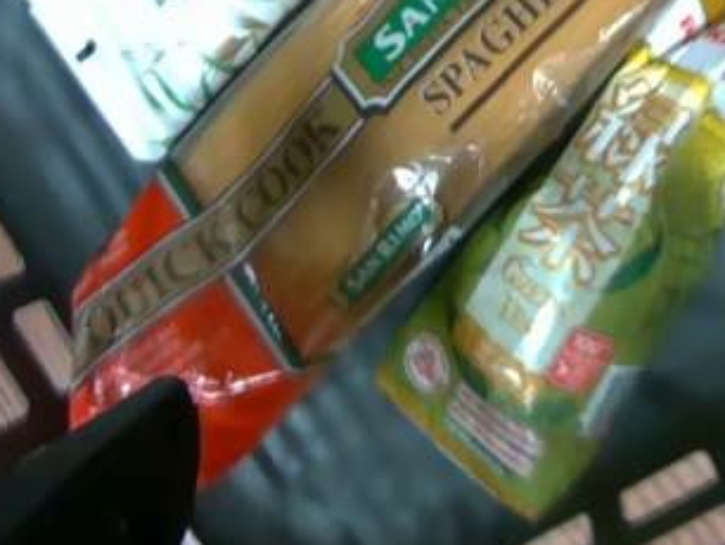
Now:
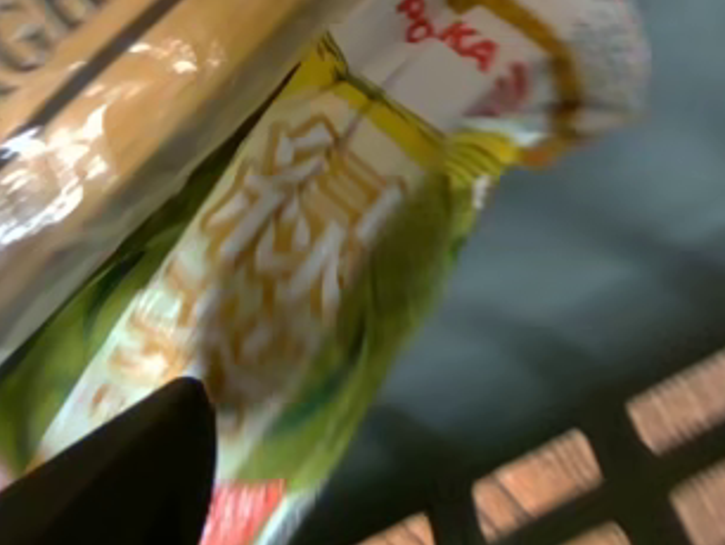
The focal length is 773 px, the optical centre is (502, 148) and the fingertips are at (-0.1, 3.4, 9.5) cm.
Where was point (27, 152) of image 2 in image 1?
[499, 93]
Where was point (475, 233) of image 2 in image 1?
out of view
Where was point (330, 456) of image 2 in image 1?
[639, 345]
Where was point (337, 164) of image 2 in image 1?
[653, 102]
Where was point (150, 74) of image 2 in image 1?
[561, 48]
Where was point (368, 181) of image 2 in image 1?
[671, 109]
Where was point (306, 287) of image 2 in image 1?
[636, 173]
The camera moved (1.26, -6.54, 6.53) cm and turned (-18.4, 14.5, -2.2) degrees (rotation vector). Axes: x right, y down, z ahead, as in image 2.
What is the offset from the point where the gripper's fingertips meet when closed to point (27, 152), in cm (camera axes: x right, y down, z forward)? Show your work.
Match in image 1: (499, 93)
Lens distortion: small
Without the rotation = (499, 93) rotated by (18.4, -14.5, 2.2) degrees = (296, -184)
Parallax in y = -184 - 152 = -336 px
Pixels from centre = -184 - 148 = -332 px
Depth = (focal length * move down - pixels from centre * move ahead) / parallax = (773 * (-6.54) - (-332) * 6.53) / (-336) = (-5055.42 - (-2167.96)) / (-336) = -2887.46 / (-336) = 8.6 cm
Right of the camera = (x - centre x) * depth / focal length = (27 - 502) * 8.6 / 773 = -5.3 cm
Down from the camera = (y - centre y) * depth / focal length = (152 - 148) * 8.6 / 773 = 0.0 cm
Offset = (right, down, depth) - fingertips = (-5.3, 0.0, 8.6) - (-0.1, 3.4, 9.5) = (-5.2, -3.4, -0.9) cm
Between the fingers? no
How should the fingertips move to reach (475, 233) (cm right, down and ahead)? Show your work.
Match in image 1: out of view, so can't triangulate
Depth by eye: about 16.3 cm
Right of the camera = (x - centre x) * depth / focal length = (475 - 502) * 16.3 / 773 = -0.6 cm
Down from the camera = (y - centre y) * depth / focal length = (233 - 148) * 16.3 / 773 = 1.8 cm
Offset = (right, down, depth) - fingertips = (-0.6, 1.8, 16.3) - (-0.1, 3.4, 9.5) = (-0.5, -1.6, 6.8) cm
Between the fingers? no
